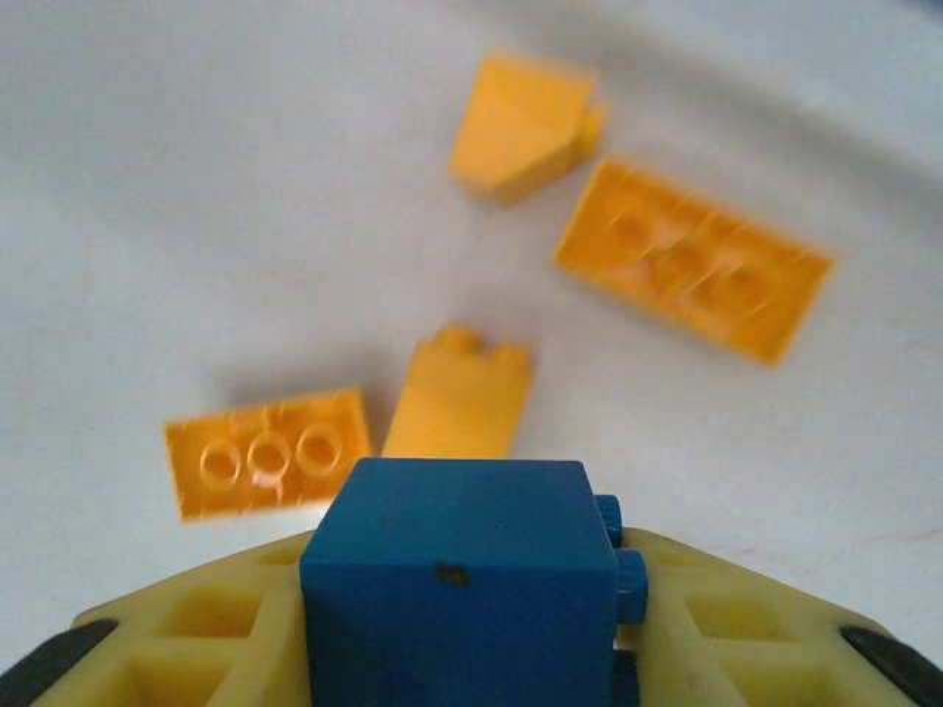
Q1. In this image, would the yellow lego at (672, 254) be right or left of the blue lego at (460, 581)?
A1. right

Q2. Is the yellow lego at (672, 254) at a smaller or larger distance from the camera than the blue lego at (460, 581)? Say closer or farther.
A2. farther

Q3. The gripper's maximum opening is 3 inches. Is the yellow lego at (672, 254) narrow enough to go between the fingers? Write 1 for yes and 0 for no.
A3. 1

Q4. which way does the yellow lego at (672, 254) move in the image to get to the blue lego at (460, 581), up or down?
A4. down

